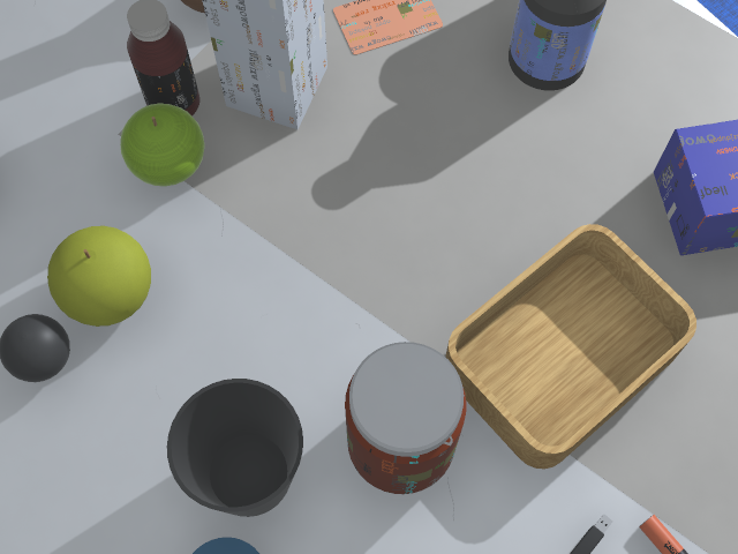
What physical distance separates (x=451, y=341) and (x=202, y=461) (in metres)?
0.199

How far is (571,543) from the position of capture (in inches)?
29.53

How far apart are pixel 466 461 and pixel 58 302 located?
32.3 cm

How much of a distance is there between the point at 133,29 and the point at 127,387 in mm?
269

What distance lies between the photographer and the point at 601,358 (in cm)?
80.2

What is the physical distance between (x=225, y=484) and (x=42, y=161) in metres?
0.319

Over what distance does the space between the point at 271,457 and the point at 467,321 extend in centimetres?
17.5

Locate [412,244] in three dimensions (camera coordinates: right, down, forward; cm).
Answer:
(3.5, -2.6, 84.4)

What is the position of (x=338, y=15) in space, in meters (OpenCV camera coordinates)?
(-0.027, -0.232, 0.932)

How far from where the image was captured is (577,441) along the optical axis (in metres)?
0.731

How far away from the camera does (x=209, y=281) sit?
32.72 inches

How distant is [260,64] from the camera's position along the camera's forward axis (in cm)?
81.4

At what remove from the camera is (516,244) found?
84.4 cm

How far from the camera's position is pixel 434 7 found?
936 mm

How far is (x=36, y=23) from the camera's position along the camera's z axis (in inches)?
36.59

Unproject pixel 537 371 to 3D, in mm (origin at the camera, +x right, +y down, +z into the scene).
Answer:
(129, 72, 798)

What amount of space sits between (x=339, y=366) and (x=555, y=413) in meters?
0.167

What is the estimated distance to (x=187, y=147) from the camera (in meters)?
0.822
